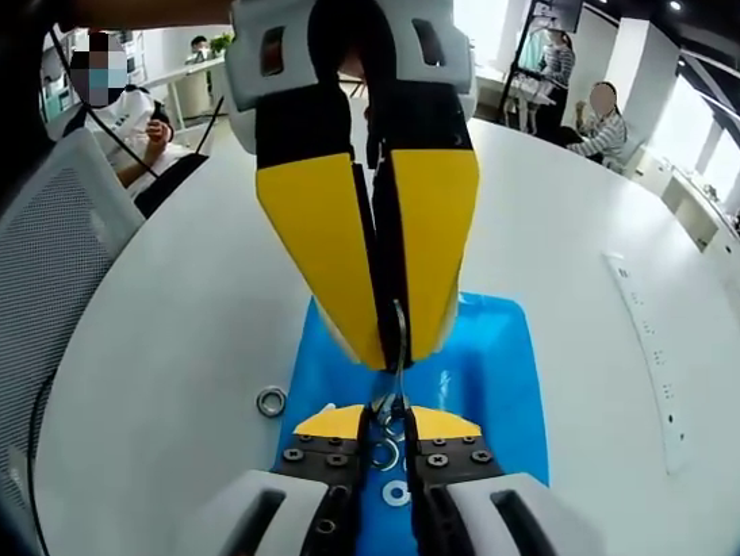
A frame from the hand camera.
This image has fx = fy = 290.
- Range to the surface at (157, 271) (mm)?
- Maybe 214 millimetres.
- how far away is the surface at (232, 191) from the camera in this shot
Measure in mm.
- Depth: 300 millimetres.
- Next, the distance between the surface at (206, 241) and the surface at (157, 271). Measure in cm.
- Close to 5.8 centimetres.
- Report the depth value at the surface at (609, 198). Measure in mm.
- Maybe 420 millimetres.
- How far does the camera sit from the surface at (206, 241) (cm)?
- Approximately 24.3 centimetres.
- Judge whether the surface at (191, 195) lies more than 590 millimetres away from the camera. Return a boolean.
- False
